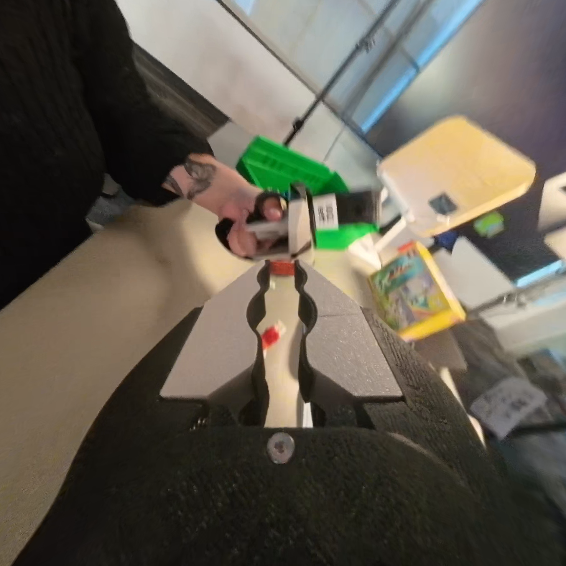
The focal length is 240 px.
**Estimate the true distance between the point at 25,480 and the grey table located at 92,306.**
about 13.0 cm

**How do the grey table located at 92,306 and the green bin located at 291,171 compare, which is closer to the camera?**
the grey table

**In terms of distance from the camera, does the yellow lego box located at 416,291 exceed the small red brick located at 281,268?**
yes

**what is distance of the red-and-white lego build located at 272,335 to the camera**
about 27.1 cm

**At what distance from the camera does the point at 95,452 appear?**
about 5.3 cm

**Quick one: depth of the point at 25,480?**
about 15.3 cm

